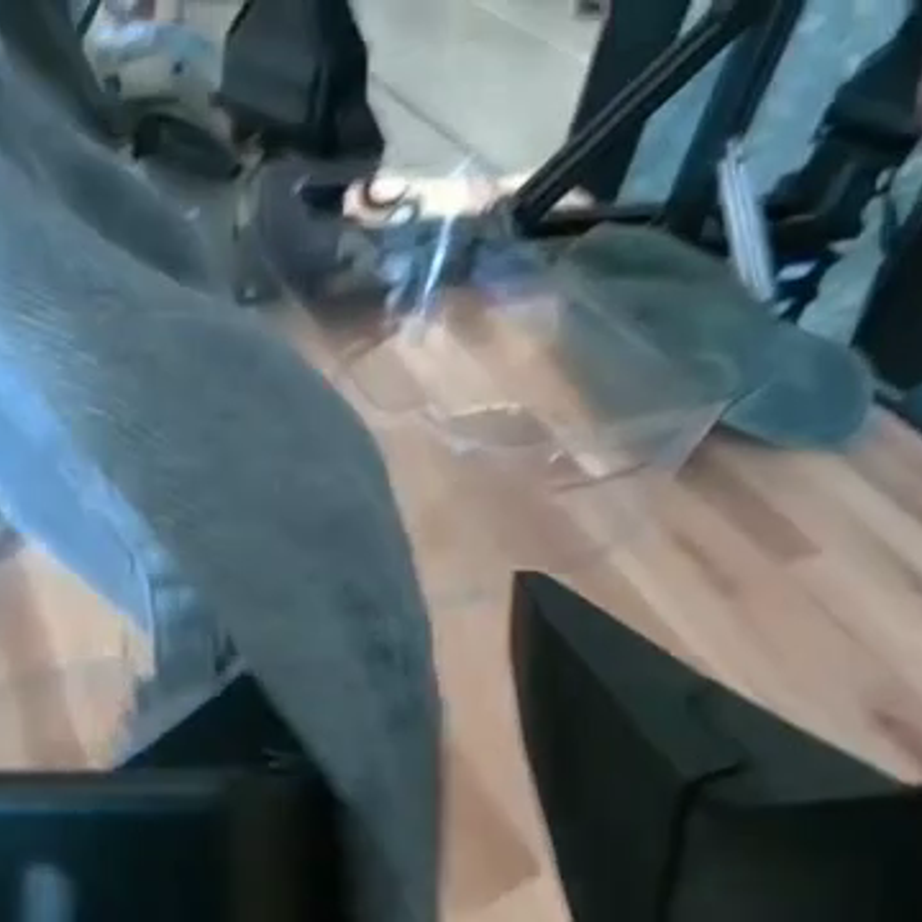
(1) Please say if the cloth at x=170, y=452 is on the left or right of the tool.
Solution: Left
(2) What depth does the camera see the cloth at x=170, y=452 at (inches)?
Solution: 3 inches
